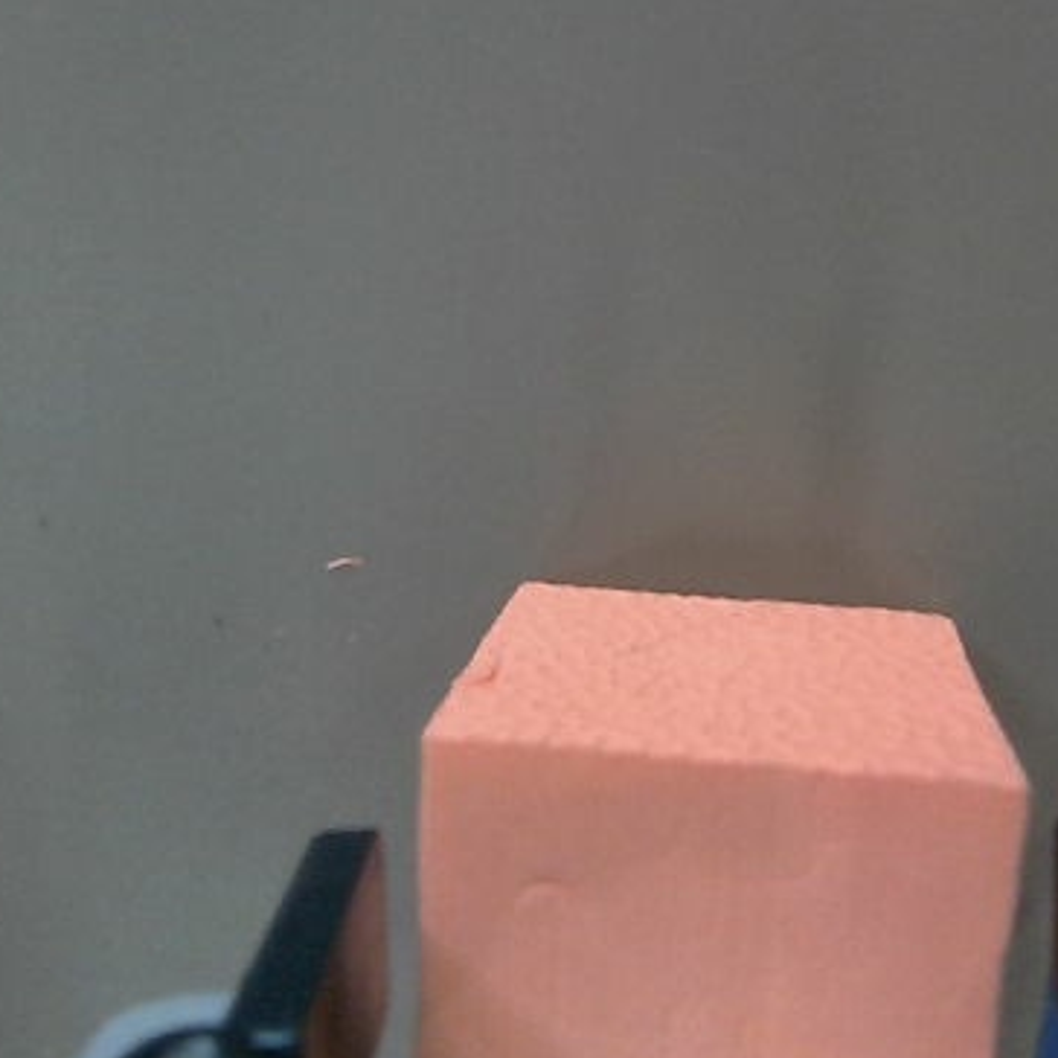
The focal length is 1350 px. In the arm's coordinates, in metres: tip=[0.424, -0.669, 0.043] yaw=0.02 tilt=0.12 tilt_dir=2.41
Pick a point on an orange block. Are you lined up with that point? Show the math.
Orange block: pixel (719, 824)
Going straight down, the gripper lands at: (714, 877)
Gap right in the picture ≈ 0.001 m
Gap up in the picture ≈ 0.019 m
Picture right, in the arm's axes = (cos(yaw), sin(yaw)) = (cos(0.02), sin(0.02)) = (1.000, 0.020)
Picture up, in the arm's axes = (-sin(yaw), cos(yaw)) = (-0.020, 1.000)
Move = gap right × picture right + gap up × picture up = 0.001 × (1.000, 0.020) + 0.019 × (-0.020, 1.000) = (0.001, 0.019) m
Goal = tip + move = (0.424, -0.669) + (0.001, 0.019) = (0.425, -0.650) m
Length of the move = √(0.001² + 0.019²) = 0.019 m
Lined up (within 0.02 m)? 0.019 < 0.02, so yes
